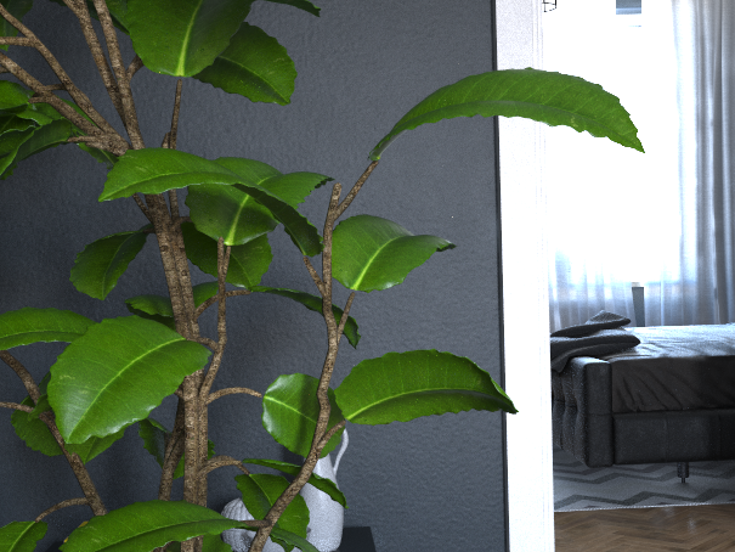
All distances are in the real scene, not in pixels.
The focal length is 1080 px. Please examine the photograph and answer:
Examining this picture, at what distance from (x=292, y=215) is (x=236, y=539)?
1072 mm

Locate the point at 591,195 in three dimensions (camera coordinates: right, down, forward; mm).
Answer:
(1419, -509, 6876)

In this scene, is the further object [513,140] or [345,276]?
[513,140]

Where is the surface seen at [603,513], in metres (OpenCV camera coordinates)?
(0.88, 0.89, 3.96)

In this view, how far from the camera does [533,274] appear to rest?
2276 mm

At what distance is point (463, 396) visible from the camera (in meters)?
1.13

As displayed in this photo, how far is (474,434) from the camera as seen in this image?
231 centimetres

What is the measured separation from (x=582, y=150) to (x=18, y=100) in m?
5.96

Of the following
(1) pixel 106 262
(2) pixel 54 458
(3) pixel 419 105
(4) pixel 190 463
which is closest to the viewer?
(3) pixel 419 105

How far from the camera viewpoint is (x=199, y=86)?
228cm

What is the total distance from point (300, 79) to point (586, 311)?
4863 mm

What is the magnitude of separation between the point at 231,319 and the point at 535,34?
2.86 feet

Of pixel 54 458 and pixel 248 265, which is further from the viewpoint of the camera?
pixel 54 458

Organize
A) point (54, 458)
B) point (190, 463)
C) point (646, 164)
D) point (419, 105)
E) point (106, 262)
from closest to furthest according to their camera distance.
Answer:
point (419, 105) < point (190, 463) < point (106, 262) < point (54, 458) < point (646, 164)

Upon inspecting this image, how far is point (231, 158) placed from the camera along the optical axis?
1.30 meters

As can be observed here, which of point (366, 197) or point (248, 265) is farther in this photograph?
point (366, 197)

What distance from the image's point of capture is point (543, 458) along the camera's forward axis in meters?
2.29

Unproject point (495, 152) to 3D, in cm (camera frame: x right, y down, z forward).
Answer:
(27, -26, 231)

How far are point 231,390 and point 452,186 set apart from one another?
116cm

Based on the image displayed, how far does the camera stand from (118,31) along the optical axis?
227 centimetres

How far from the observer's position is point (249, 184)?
1.02m

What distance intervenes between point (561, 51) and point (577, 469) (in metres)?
3.11

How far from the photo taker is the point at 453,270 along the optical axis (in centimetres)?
230
